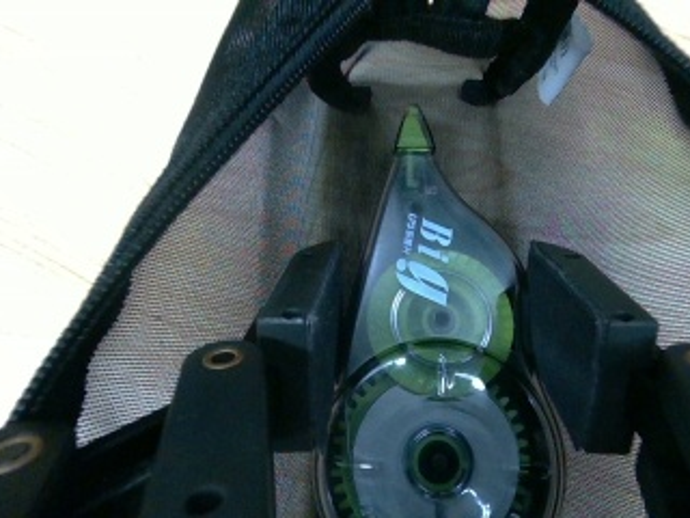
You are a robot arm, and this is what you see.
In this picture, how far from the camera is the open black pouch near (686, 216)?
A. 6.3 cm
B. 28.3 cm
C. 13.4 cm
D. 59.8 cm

C

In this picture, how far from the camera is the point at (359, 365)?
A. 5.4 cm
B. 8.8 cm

B

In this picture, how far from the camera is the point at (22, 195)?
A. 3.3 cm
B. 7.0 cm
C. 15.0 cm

C

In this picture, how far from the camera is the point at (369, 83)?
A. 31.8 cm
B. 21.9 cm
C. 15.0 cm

C

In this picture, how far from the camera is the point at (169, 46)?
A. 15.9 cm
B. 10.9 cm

A

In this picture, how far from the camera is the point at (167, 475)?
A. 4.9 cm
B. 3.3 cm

A

